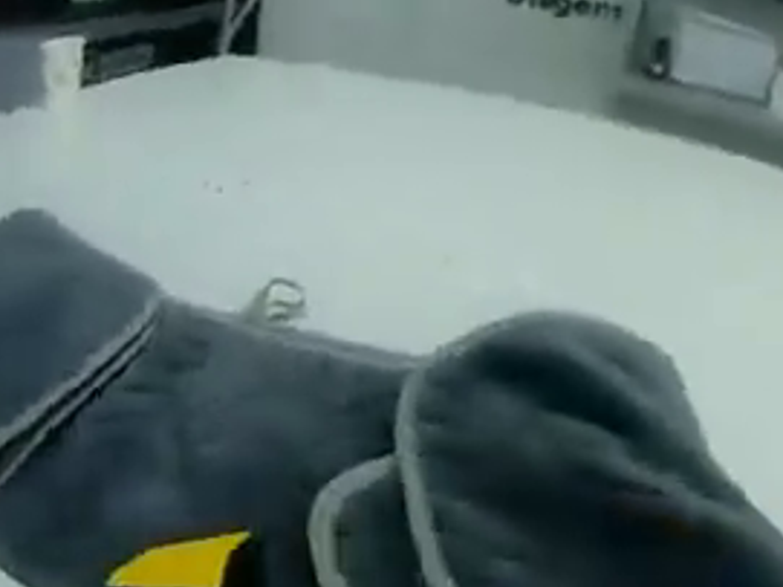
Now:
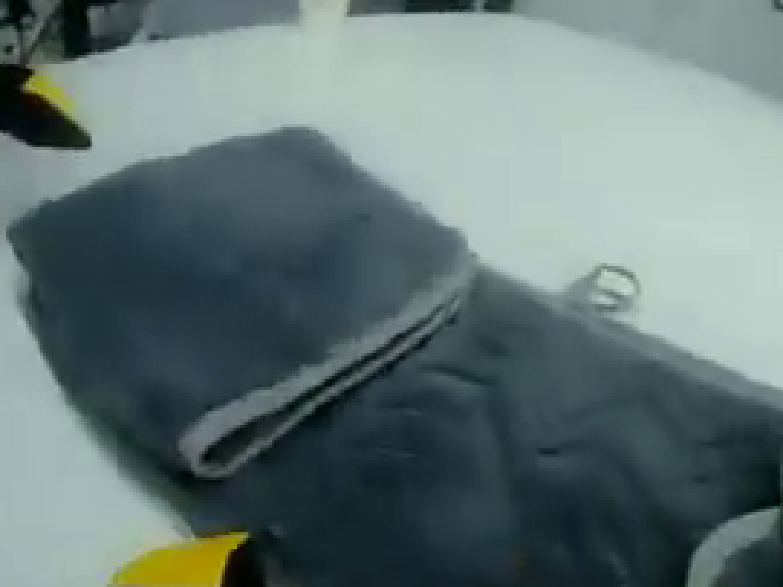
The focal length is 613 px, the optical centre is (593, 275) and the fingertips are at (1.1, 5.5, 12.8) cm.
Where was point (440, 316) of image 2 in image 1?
[134, 346]
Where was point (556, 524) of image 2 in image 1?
[216, 494]
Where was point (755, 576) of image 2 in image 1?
[373, 511]
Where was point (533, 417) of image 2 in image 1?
[200, 414]
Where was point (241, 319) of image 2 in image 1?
out of view
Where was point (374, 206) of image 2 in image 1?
[82, 267]
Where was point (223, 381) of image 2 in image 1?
out of view
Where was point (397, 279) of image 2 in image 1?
[100, 322]
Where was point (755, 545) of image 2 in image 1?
[372, 486]
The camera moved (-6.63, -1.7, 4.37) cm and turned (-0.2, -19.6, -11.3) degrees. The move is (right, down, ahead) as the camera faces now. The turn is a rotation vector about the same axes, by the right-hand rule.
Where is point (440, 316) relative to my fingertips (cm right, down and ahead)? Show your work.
Match in image 1: (134, 346)
Lens distortion: too large to triangulate
Depth by eye ≈ 23.1 cm
Right of the camera = (x − centre x) × depth ÷ focal length = (440 − 593) × 23.1 ÷ 613 = -5.8 cm
Down from the camera = (y − centre y) × depth ÷ focal length = (316 − 275) × 23.1 ÷ 613 = 1.5 cm
From the fingertips = (right, down, depth) − fingertips = (-5.8, 1.5, 23.1) − (1.1, 5.5, 12.8) = (-6.9, -4.0, 10.3) cm
Is that point where the fingertips would close? no
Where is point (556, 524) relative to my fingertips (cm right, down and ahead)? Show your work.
Match in image 1: (216, 494)
Lens distortion: too large to triangulate
Depth by eye ≈ 16.3 cm
Right of the camera ≈ -1.1 cm
Down from the camera ≈ 7.1 cm
From the fingertips = (right, down, depth) − fingertips = (-1.1, 7.1, 16.3) − (1.1, 5.5, 12.8) = (-2.2, 1.6, 3.5) cm
Is that point where the fingertips would close? no
